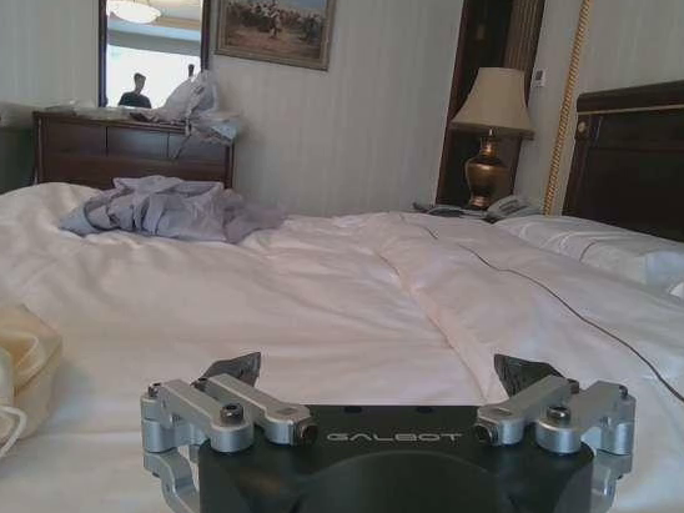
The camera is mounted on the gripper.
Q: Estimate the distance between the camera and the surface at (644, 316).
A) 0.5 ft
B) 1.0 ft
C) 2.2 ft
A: C
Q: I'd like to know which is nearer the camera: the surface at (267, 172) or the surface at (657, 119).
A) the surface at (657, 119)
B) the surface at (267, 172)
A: A
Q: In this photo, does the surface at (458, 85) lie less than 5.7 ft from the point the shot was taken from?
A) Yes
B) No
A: B
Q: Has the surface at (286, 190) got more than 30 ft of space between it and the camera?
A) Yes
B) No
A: B
